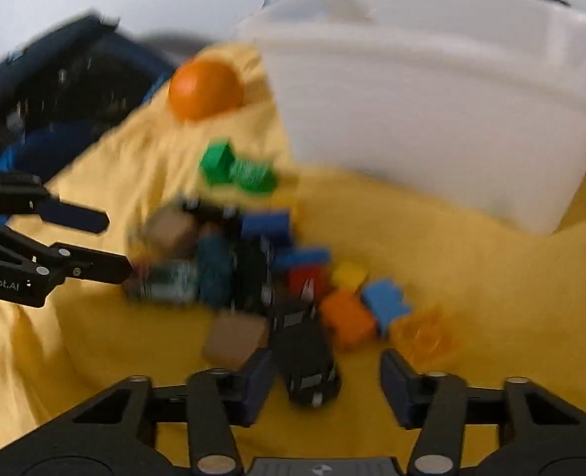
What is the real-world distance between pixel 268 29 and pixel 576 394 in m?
0.29

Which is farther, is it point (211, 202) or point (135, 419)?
point (211, 202)

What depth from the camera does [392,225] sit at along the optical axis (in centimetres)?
25.9

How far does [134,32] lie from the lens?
950mm

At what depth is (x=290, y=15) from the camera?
0.27 m

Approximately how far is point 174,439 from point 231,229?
0.14m

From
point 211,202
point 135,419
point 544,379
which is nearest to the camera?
point 135,419

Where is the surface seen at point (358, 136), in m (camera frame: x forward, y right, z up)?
(0.261, 0.046, 0.075)

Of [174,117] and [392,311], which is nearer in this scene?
[392,311]

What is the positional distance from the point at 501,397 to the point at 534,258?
7.31 inches

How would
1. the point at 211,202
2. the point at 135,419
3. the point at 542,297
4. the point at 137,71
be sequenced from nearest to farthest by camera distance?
the point at 135,419 → the point at 542,297 → the point at 211,202 → the point at 137,71

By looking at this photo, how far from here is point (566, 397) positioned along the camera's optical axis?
0.15m

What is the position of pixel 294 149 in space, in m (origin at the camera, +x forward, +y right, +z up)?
(0.317, 0.000, 0.077)

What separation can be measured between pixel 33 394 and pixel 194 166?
0.24 meters

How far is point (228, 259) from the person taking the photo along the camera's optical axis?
24.2 centimetres

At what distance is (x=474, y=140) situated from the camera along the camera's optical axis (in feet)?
0.67

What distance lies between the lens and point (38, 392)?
0.20 m

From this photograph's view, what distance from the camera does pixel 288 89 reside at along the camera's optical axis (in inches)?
10.27

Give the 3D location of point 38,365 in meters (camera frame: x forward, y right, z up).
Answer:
(0.212, -0.190, -0.086)

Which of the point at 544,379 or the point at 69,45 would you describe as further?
the point at 69,45

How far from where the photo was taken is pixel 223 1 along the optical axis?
2.539ft

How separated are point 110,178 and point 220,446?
0.36 metres

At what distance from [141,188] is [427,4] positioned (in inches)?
12.70
